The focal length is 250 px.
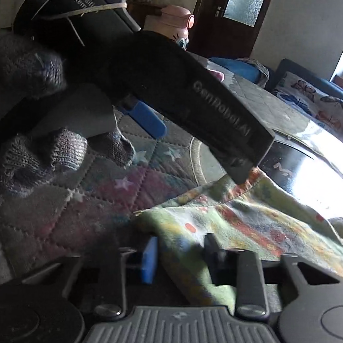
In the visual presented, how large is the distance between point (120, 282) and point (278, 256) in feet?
0.47

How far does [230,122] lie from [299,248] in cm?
13.4

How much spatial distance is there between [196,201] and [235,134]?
4.07 inches

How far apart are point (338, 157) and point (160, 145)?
1.274ft

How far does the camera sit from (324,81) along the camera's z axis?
59.71 inches

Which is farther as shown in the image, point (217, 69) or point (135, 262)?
point (217, 69)

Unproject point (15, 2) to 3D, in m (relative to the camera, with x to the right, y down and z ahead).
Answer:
(-2.489, -2.685, 2.560)

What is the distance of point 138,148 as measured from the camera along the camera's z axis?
263 millimetres

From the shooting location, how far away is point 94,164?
0.23 metres

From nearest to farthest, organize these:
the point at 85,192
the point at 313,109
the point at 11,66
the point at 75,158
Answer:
the point at 11,66
the point at 75,158
the point at 85,192
the point at 313,109

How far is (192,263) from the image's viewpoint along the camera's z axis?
5.76 inches

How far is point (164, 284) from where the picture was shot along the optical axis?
0.491 feet

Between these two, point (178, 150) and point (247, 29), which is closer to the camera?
point (178, 150)

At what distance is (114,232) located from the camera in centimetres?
17.4

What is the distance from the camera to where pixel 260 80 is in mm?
1616

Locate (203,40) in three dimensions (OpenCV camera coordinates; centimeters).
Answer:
(36.6, -153.8, 256.9)

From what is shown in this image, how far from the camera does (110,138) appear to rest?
151mm
